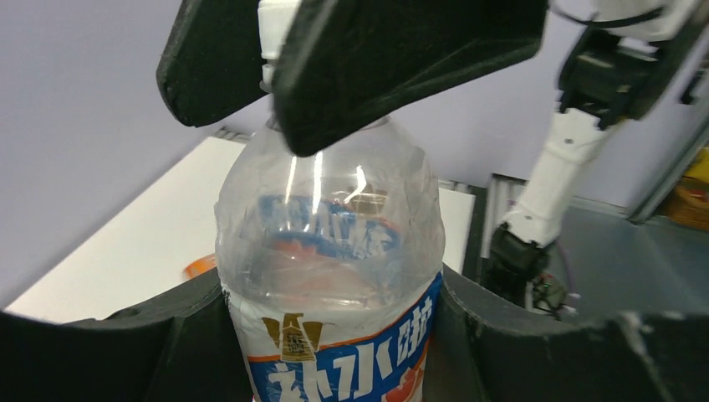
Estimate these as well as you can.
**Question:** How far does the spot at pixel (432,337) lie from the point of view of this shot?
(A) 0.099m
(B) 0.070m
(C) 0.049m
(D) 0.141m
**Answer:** A

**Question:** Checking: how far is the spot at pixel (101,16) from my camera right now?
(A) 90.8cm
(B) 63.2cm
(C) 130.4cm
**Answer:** B

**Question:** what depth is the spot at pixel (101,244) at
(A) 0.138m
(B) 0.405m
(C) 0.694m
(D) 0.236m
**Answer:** C

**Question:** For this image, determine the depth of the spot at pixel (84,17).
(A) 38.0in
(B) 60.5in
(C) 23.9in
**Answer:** C

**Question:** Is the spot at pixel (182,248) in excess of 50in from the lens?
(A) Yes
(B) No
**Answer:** B

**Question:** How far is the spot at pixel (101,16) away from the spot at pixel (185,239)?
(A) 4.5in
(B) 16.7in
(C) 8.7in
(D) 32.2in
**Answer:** B

